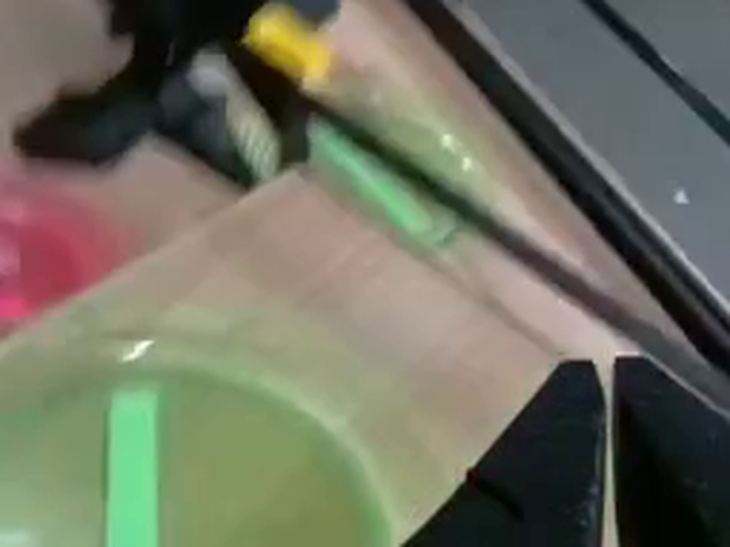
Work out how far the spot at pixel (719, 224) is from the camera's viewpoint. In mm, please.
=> Roughly 1964 mm.
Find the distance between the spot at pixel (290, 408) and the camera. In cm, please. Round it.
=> Close to 28 cm.
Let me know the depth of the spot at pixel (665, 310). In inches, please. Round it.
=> Looks like 21 in.
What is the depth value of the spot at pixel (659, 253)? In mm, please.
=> It's roughly 551 mm from the lens.
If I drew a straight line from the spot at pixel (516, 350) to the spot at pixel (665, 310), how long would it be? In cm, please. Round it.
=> Looks like 26 cm.
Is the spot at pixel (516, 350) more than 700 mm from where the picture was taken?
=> no
